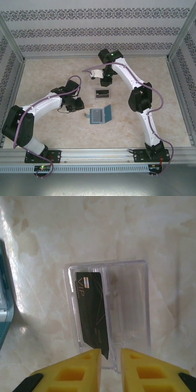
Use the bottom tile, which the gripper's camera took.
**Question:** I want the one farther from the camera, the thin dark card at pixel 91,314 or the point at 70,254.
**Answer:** the point at 70,254

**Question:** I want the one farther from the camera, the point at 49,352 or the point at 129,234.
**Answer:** the point at 49,352

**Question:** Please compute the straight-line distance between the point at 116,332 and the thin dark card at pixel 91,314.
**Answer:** 5.8cm

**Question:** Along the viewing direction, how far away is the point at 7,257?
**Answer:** 19.3cm

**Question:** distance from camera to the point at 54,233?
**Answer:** 18.3cm

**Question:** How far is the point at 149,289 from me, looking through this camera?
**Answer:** 18.8cm

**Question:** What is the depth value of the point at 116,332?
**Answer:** 20.2cm

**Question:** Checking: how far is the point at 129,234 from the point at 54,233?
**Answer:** 8.3cm

